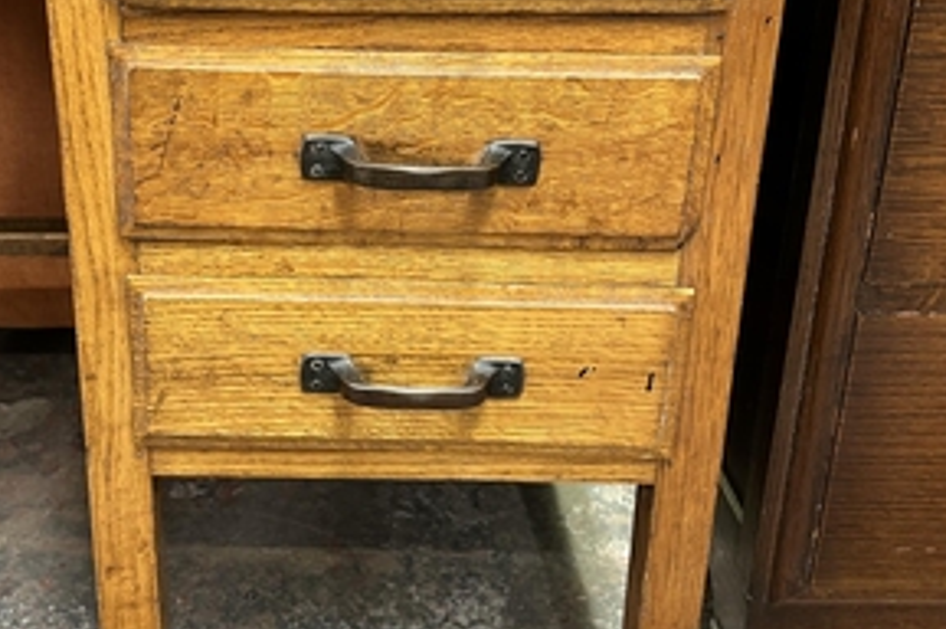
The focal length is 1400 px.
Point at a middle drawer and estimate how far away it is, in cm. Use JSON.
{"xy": [410, 142], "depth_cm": 89.5}
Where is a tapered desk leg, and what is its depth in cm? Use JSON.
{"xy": [103, 270], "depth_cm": 93.2}
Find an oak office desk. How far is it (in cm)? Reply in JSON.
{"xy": [374, 60], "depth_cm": 88.3}
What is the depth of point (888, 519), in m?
1.151
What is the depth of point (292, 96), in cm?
88.5
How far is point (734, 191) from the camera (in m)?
0.905
